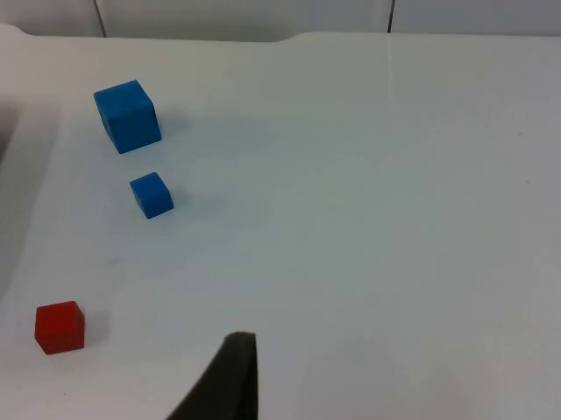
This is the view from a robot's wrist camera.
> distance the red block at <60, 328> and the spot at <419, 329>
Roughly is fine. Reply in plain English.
The red block at <60, 328> and the spot at <419, 329> are 284mm apart.
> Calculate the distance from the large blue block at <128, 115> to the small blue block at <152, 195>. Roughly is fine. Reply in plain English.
The distance of the large blue block at <128, 115> from the small blue block at <152, 195> is about 100mm.
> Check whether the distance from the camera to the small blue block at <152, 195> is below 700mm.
yep
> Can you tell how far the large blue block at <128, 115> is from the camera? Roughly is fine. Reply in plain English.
The scene depth at the large blue block at <128, 115> is 549mm.
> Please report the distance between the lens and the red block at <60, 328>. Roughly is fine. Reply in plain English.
Along the camera's viewing axis, the red block at <60, 328> is 413mm out.
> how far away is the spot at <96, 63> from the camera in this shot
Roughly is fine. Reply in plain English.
The z-distance from the camera to the spot at <96, 63> is 699mm.
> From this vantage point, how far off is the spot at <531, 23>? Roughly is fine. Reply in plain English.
The camera's distance to the spot at <531, 23> comes out to 723mm.
